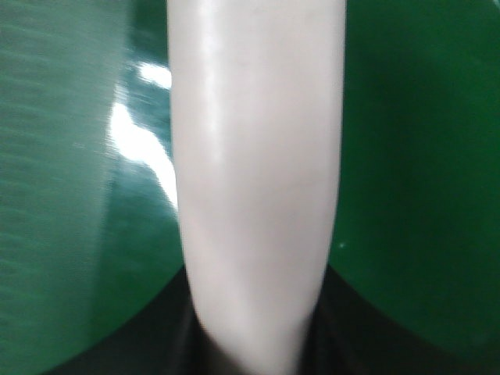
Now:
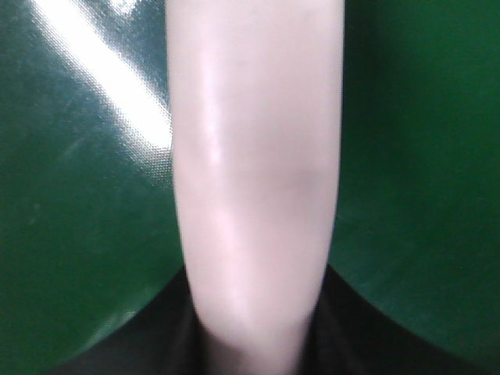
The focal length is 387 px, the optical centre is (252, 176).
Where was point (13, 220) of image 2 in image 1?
[156, 269]
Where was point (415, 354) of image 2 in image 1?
on the gripper
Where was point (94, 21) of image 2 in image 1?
hidden
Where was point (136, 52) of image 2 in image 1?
hidden
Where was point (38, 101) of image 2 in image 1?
hidden
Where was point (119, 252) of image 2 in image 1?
hidden
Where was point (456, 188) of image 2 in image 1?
[421, 267]
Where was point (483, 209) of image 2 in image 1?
[438, 281]
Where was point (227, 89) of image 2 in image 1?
moved
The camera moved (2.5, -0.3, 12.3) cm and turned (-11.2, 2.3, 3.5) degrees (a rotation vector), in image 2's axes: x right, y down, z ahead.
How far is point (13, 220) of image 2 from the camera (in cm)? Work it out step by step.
Match in image 1: (156, 269)
Lens distortion: small
Without the rotation = (156, 269) rotated by (11.2, -2.3, -3.5) degrees = (146, 198)
Disparity in x = 146 - 13 = 133 px
Pixels from centre = 146 - 252 = -106 px
Depth = (focal length × move right - pixels from centre × move ahead) / disparity = (387 × 2.5 - (-106) × 12.3) / 133 = (967.5 - (-1303.8)) / 133 = 2271.3 / 133 = 17.1 cm
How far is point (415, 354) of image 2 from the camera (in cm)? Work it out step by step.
Match in image 1: it moves with the camera, so can't triangulate
Depth ≈ 6.4 cm
